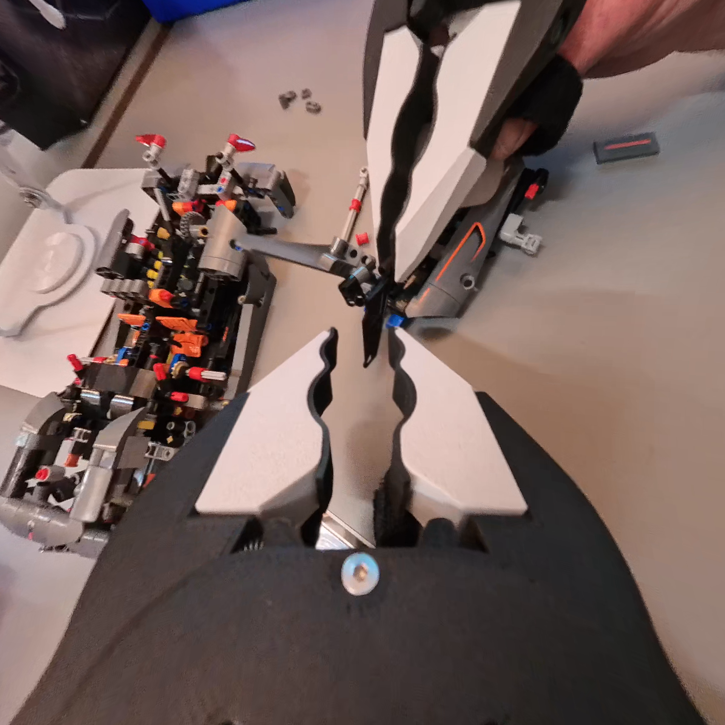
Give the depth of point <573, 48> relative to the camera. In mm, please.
113mm from the camera.

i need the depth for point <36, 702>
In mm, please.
It's roughly 40mm from the lens.

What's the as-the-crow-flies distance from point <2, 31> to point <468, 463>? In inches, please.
That's roughly 20.9in.

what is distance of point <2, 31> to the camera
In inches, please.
Around 11.1in.

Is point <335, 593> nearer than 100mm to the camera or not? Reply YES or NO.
YES.

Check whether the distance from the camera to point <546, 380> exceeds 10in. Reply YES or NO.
NO.

